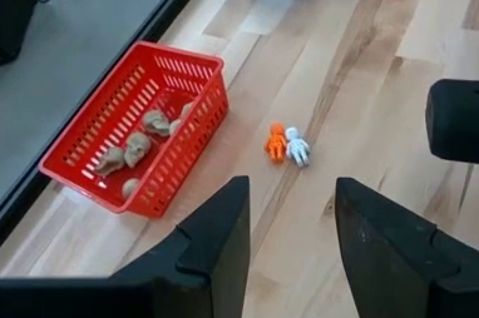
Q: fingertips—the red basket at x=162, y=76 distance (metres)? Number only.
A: 0.337
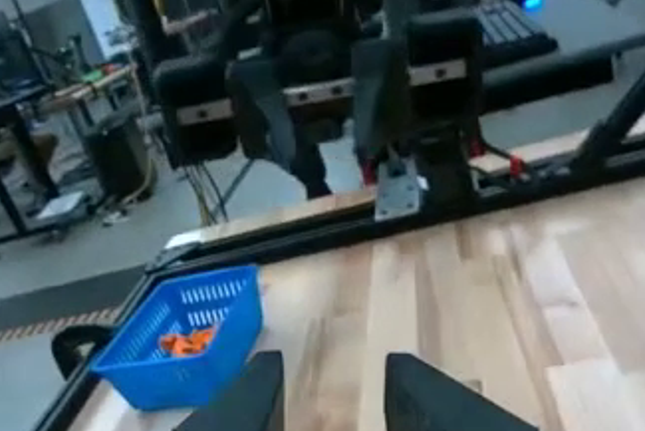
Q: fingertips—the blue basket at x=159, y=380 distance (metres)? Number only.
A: 0.437
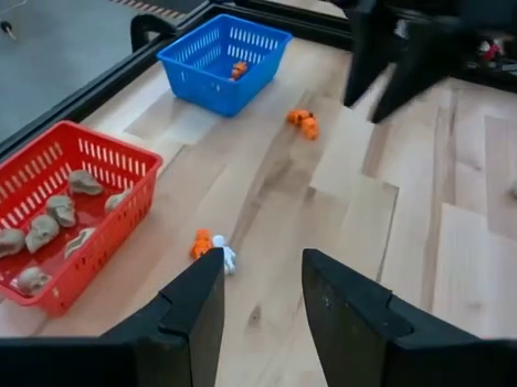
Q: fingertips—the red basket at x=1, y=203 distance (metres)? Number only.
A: 0.272
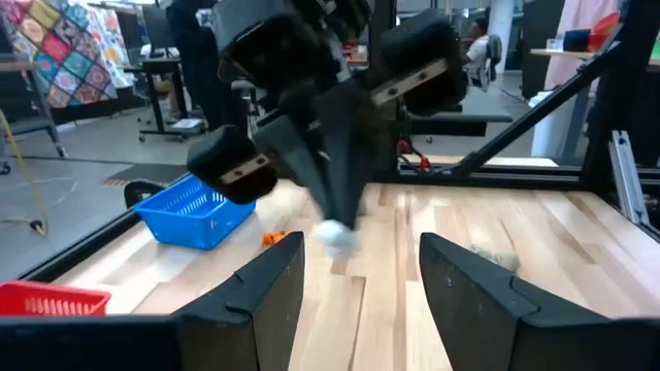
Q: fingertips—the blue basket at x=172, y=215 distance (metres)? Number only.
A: 0.369
